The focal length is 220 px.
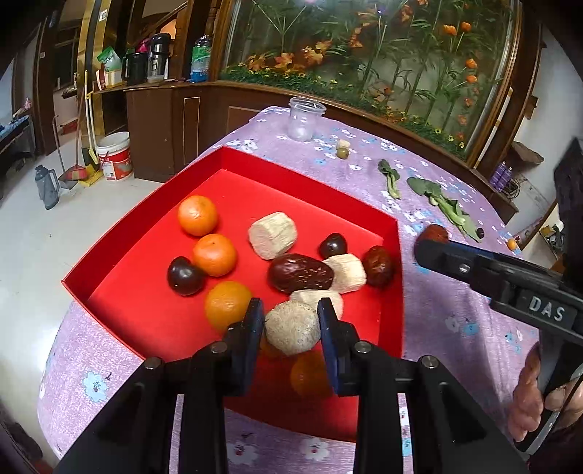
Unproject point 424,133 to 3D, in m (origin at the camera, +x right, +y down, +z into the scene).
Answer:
(0.854, -0.717, 1.118)

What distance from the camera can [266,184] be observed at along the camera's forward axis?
0.268 m

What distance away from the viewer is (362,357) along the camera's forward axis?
0.233ft

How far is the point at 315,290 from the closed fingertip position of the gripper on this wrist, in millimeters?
34

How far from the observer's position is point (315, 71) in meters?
1.007

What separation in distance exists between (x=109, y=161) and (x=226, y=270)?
5.828 feet

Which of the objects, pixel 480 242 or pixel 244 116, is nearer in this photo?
pixel 480 242

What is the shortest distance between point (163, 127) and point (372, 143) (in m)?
1.257

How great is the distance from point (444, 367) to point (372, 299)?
0.140m

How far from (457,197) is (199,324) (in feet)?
2.183

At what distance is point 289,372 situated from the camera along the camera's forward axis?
0.442 feet

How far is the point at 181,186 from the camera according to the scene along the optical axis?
203mm

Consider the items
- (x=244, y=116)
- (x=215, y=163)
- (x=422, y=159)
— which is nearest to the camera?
(x=215, y=163)

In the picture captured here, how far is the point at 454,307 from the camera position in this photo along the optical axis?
21.4 cm

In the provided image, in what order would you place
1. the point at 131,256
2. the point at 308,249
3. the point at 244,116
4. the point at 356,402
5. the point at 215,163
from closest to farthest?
the point at 356,402
the point at 131,256
the point at 308,249
the point at 215,163
the point at 244,116

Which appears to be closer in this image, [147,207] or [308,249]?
[147,207]

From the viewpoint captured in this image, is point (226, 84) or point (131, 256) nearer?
point (131, 256)

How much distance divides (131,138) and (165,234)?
5.218ft

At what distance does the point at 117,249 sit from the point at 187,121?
4.496ft

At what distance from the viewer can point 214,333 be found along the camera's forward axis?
14.0cm

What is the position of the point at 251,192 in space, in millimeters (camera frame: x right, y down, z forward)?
(-46, -62, 254)

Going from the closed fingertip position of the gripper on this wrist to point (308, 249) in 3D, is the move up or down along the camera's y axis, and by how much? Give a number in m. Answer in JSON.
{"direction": "up", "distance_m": 0.031}

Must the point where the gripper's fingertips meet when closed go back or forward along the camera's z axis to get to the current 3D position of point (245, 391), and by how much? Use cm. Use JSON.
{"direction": "back", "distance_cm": 6.4}

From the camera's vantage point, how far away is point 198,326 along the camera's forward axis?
0.139 m

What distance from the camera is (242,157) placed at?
0.253 meters

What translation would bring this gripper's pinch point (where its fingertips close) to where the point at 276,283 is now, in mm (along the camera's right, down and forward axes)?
(-10, -7, 32)

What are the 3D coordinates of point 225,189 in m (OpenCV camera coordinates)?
(-0.076, -0.064, 0.244)
